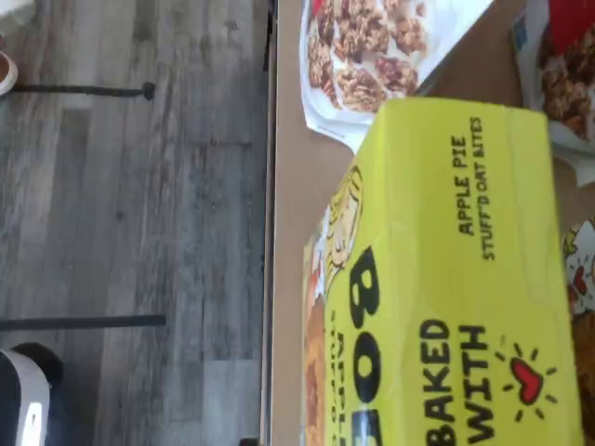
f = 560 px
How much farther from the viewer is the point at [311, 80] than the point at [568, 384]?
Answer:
About 16.5 centimeters further away.
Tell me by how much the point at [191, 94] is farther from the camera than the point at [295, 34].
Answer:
Close to 80.1 centimeters.
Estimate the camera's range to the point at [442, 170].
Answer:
14.9 centimeters or so.
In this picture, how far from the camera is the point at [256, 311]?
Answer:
I'd say 100.8 centimeters.
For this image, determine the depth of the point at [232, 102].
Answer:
About 114.3 centimeters from the camera.
